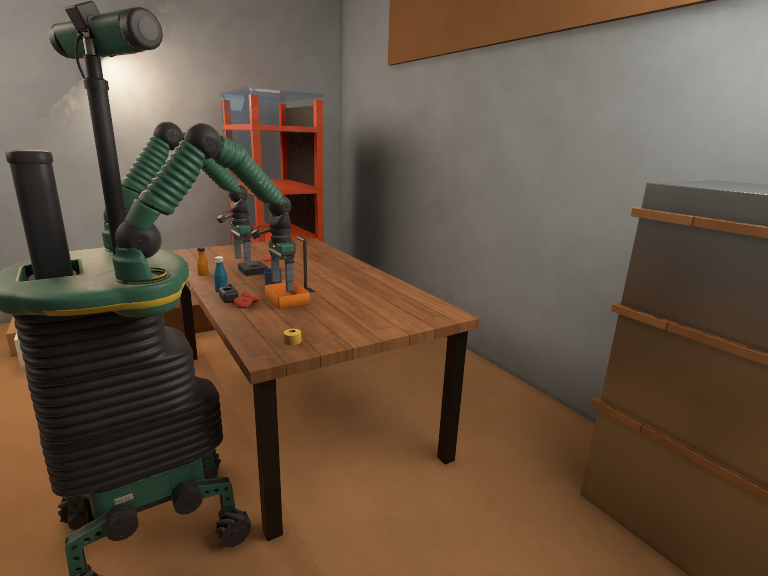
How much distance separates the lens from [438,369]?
9.602 ft

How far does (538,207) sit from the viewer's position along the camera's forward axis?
2536mm

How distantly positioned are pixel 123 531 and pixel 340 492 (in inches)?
31.55

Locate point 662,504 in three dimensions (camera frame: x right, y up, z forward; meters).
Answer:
(0.999, -0.776, 1.619)

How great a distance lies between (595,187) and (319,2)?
3.05m

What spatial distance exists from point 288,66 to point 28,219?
3.26 m

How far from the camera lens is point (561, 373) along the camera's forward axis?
2.56 meters

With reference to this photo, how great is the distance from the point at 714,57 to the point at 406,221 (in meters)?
2.23

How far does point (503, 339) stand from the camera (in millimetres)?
2911

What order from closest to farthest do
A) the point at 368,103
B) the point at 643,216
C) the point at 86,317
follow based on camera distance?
the point at 86,317, the point at 643,216, the point at 368,103

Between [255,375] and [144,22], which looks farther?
[255,375]

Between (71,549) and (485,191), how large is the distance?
259.4cm

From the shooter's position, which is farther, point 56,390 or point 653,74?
point 653,74

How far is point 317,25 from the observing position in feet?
12.97

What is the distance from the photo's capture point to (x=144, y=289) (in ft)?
3.82

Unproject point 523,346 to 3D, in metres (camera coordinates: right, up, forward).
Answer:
(0.857, -0.360, 2.774)

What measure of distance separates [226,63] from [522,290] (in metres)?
2.95

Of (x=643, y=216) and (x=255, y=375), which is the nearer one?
(x=255, y=375)

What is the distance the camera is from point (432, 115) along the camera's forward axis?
125.80 inches

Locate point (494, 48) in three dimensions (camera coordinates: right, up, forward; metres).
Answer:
(0.647, 1.402, 2.643)

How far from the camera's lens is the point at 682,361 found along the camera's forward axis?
1.49 meters

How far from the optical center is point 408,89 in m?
3.39

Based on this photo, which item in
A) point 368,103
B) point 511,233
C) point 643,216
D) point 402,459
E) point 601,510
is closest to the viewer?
point 643,216
